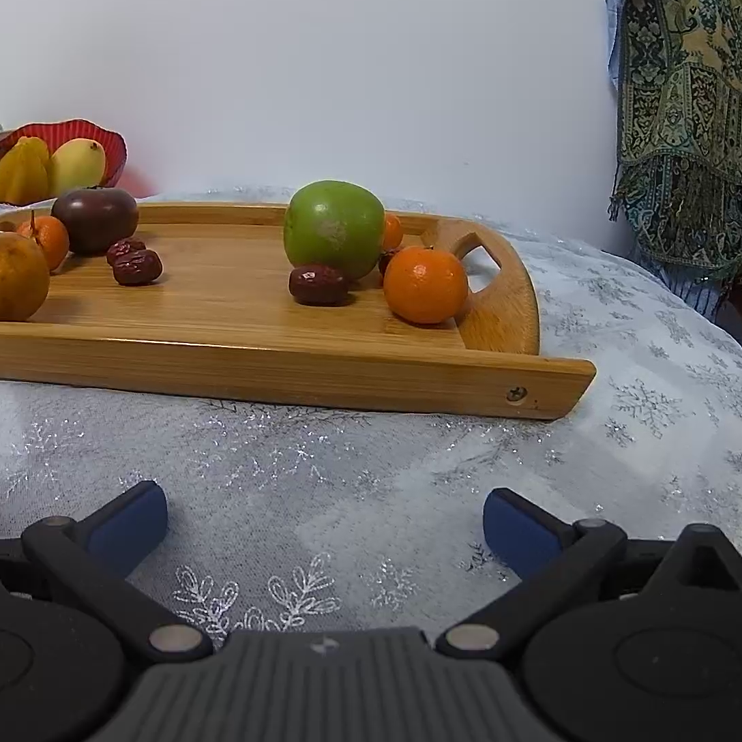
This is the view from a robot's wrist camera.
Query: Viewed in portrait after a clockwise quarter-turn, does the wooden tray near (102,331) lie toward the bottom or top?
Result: top
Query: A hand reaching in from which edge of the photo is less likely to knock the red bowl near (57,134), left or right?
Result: right
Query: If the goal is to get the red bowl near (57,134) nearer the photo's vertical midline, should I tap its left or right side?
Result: left
